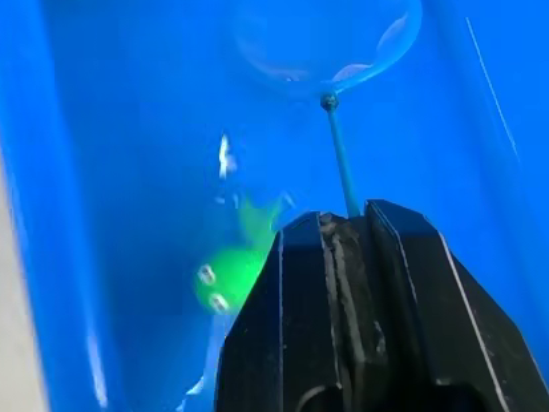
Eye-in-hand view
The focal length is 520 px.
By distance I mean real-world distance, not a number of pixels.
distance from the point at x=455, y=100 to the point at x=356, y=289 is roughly 14.1cm
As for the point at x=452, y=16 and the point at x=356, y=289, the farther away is the point at x=452, y=16.
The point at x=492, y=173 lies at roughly 18.3cm from the camera.
